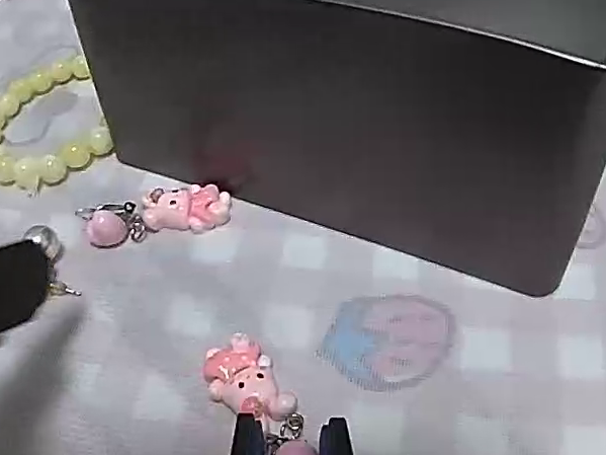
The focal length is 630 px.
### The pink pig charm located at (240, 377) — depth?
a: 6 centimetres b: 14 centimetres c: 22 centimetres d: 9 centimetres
b: 14 centimetres

